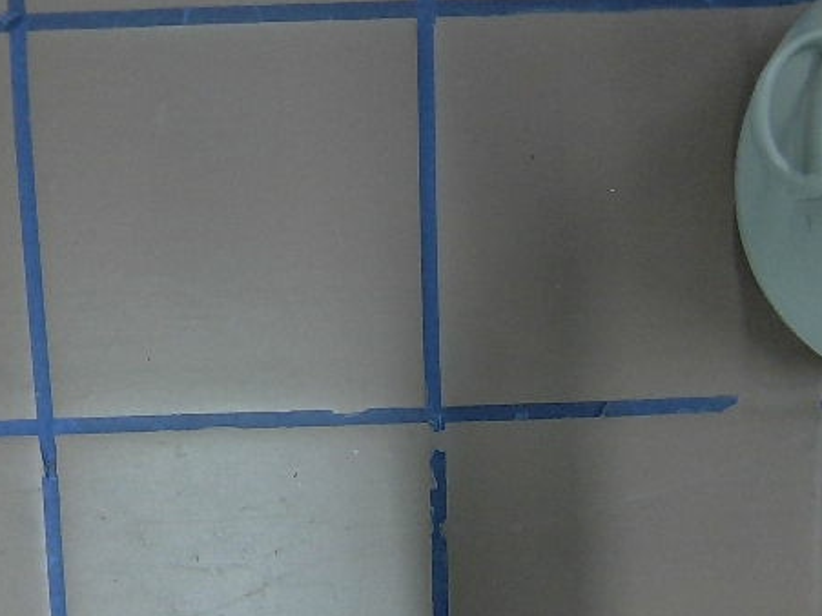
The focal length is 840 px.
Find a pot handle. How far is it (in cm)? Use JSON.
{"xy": [806, 181], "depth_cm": 38.9}
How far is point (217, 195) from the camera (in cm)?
50.8
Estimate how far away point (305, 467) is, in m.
0.525
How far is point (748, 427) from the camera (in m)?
0.522
